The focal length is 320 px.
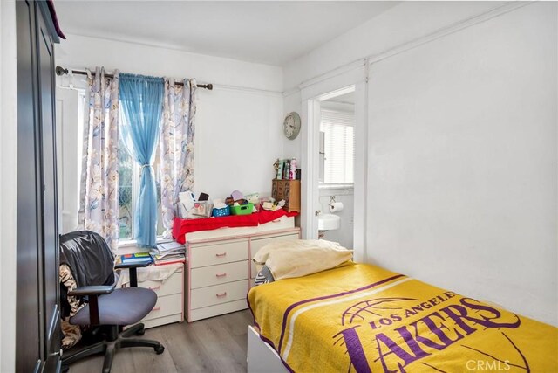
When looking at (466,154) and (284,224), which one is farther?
(284,224)

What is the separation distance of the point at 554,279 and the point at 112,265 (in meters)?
2.99

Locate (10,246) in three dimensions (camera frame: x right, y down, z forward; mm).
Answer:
(-521, 117, 621)

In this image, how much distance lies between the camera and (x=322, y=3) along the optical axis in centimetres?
249

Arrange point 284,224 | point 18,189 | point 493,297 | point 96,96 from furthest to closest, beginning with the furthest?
point 284,224
point 96,96
point 493,297
point 18,189

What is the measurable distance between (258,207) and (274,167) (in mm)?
612

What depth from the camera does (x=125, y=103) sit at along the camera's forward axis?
3.09 metres

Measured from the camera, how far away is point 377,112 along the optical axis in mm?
2705

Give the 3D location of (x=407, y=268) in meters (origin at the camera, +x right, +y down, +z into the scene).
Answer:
(1.00, 0.64, 2.50)

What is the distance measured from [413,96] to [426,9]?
1.97 feet

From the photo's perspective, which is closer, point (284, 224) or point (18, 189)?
point (18, 189)

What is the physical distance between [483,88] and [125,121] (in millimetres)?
2986

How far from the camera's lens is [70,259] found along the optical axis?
7.48 feet

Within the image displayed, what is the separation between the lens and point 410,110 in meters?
2.43

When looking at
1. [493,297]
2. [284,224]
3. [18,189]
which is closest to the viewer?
[18,189]

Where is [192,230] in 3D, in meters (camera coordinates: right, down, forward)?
(-0.84, 0.42, 3.11)

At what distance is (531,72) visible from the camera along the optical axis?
177 cm

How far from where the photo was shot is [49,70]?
124 cm

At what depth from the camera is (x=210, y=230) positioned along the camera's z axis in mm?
3203

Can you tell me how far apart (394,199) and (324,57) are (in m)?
1.66

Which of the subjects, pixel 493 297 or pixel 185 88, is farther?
pixel 185 88

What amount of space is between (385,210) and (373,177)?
0.30 meters

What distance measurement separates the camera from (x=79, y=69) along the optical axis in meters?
2.95
